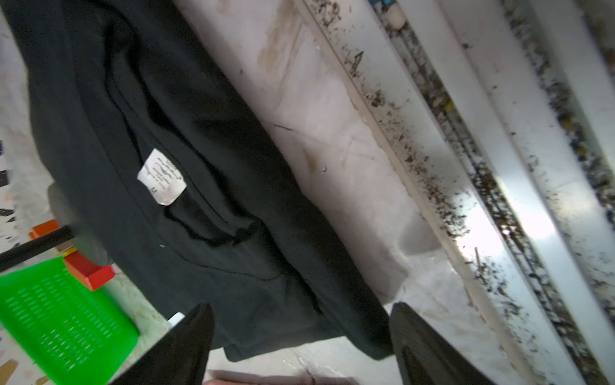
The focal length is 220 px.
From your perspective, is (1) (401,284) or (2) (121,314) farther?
(2) (121,314)

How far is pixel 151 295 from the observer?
0.201 metres

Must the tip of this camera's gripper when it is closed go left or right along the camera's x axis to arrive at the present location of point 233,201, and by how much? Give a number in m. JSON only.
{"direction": "left", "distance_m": 0.037}

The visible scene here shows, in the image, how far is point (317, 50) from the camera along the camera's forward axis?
0.087 metres

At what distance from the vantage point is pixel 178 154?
0.374 feet

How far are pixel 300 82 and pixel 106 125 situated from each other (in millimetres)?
128

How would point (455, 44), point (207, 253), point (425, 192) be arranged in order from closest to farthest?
point (455, 44) → point (425, 192) → point (207, 253)

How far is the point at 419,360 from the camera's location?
7.8 centimetres

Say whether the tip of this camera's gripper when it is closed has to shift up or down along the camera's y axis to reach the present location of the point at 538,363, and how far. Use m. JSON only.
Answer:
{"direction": "down", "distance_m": 0.034}

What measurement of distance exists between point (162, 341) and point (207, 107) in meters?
0.087

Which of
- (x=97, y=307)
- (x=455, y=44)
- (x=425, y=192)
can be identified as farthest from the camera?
(x=97, y=307)

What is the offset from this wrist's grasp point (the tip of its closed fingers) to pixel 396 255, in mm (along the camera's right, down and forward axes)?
(46, -20, 12)

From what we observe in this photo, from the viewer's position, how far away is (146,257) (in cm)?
17.7

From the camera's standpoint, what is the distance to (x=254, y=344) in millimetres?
166

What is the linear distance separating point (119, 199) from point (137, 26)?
0.119 m

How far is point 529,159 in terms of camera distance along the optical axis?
0.098 m

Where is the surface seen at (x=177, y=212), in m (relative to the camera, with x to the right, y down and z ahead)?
(-0.080, 0.013, 0.138)

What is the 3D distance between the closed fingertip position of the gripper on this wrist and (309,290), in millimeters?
26

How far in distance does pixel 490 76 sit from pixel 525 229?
6.6 centimetres

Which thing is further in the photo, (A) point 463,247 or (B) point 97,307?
(B) point 97,307

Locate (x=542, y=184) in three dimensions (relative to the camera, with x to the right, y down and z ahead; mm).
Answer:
(109, -3, 98)

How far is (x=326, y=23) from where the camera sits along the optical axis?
0.309 ft

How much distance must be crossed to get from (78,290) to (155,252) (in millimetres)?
335

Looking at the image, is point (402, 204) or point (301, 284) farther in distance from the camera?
point (301, 284)

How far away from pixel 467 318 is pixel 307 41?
0.138 metres

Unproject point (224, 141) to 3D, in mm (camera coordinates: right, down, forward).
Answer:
(-36, -21, 99)

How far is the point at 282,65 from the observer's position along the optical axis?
95 mm
